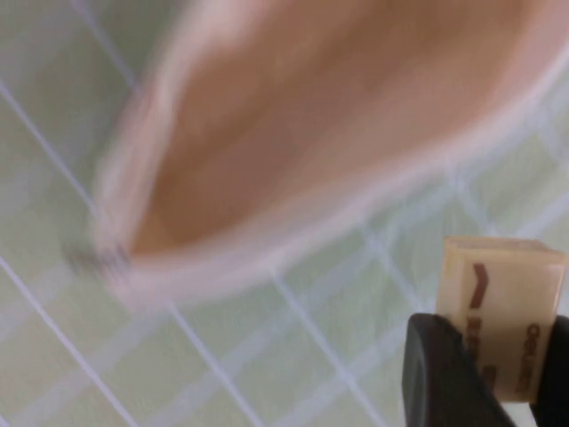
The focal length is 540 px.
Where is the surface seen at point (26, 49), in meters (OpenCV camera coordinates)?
(-0.116, -0.078, 0.247)

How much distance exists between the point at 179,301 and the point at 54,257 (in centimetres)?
6.2

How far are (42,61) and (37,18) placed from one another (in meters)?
0.019

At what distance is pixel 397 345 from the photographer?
26.5 cm

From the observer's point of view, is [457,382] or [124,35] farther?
[124,35]

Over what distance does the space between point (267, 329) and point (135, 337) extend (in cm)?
6.4

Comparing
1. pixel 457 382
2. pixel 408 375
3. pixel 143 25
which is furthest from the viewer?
pixel 143 25

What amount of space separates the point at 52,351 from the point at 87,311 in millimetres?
25

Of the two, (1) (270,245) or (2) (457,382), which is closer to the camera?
(2) (457,382)

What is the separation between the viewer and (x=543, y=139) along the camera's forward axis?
10.18 inches

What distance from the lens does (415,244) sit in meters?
0.261

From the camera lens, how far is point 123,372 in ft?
0.866

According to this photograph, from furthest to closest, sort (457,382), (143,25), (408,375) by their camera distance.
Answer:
(143,25) > (408,375) > (457,382)

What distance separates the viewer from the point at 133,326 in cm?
26.3

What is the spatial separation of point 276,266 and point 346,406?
77mm

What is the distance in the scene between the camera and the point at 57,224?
0.256 m

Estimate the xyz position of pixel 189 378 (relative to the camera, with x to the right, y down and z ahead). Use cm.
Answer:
(-4.5, 7.8, 26.6)

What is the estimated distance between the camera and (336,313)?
10.51 inches

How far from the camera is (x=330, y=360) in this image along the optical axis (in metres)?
0.263

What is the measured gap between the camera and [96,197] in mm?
256

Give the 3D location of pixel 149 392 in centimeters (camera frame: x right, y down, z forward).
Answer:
(-6.4, 8.5, 26.5)

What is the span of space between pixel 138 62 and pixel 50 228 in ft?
0.289

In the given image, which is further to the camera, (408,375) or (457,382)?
(408,375)
